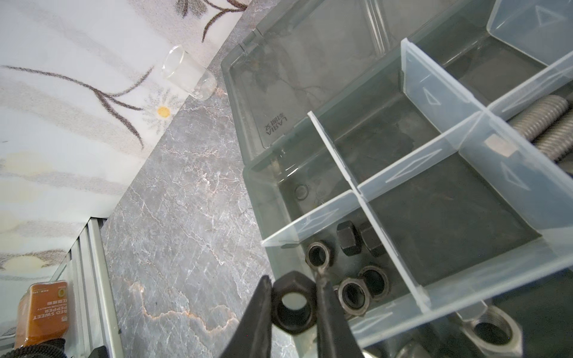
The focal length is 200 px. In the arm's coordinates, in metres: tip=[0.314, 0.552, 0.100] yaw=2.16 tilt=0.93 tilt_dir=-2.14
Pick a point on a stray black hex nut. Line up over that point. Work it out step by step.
Stray black hex nut: at (349, 240)
Where the gripper would land: (291, 287)
Offset right in the picture ~ 0.014 m
Offset up in the picture ~ 0.022 m
Picture right, in the arm's axes = (cos(yaw), sin(yaw)) = (cos(2.16), sin(2.16)) = (-0.556, 0.831)
Picture up, in the arm's axes = (-sin(yaw), cos(yaw)) = (-0.831, -0.556)
Move = offset right * picture right + offset up * picture up = 0.014 * (-0.556, 0.831) + 0.022 * (-0.831, -0.556) = (-0.026, -0.001) m
New position = tip + move = (0.314, 0.552) + (-0.026, -0.001) = (0.288, 0.551) m
Distance to move = sqrt((-0.026)**2 + (-0.001)**2) = 0.026 m
Already lined up (within 0.02 m)? 0.026 >= 0.02, so no
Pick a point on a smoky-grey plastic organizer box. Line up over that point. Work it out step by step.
Smoky-grey plastic organizer box: at (409, 155)
Where the gripper would land: (291, 287)
Offset right in the picture ~ 0.059 m
Offset up in the picture ~ 0.060 m
Picture right, in the arm's axes = (cos(yaw), sin(yaw)) = (cos(2.16), sin(2.16)) = (-0.556, 0.831)
Picture up, in the arm's axes = (-sin(yaw), cos(yaw)) = (-0.831, -0.556)
Move = offset right * picture right + offset up * picture up = 0.059 * (-0.556, 0.831) + 0.060 * (-0.831, -0.556) = (-0.083, 0.016) m
New position = tip + move = (0.314, 0.552) + (-0.083, 0.016) = (0.231, 0.568) m
Distance to move = sqrt((-0.083)**2 + 0.016**2) = 0.085 m
Already lined up (within 0.02 m)? 0.085 >= 0.02, so no
